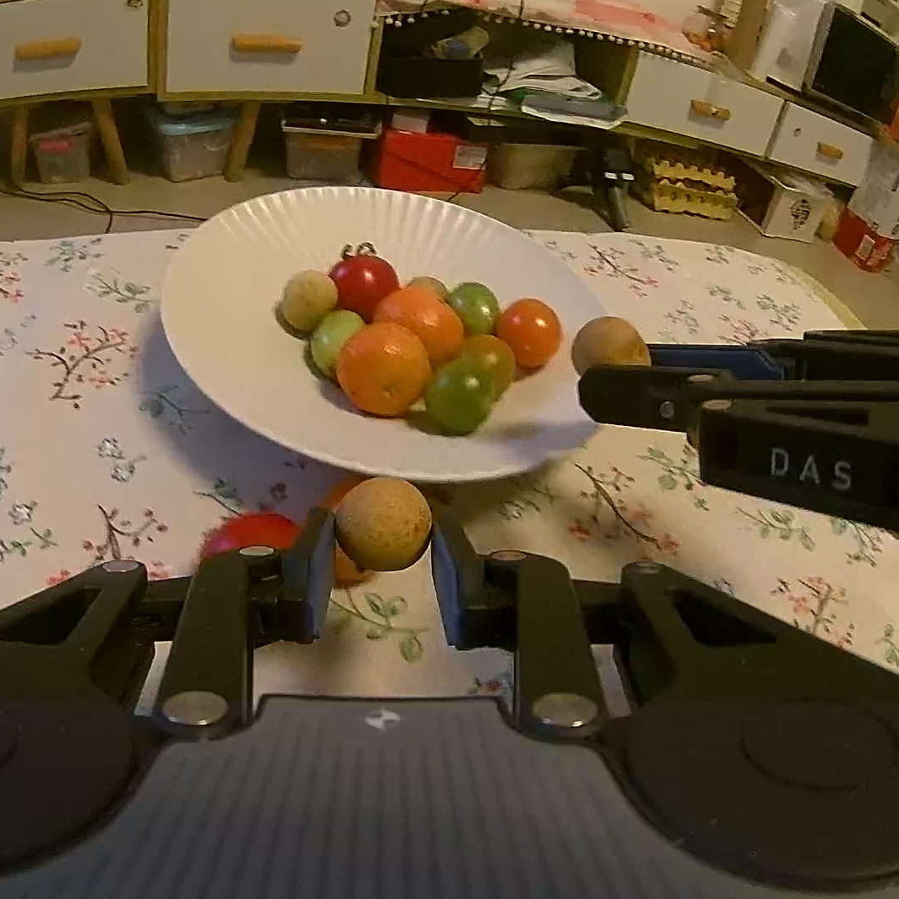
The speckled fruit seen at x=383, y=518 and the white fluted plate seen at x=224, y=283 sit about 17 cm from each other.
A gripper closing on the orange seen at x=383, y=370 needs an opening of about 3 cm.
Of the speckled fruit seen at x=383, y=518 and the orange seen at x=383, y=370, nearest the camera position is the speckled fruit.
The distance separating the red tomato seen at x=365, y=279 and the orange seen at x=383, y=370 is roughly 7 cm.
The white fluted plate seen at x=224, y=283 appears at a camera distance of 28 cm.
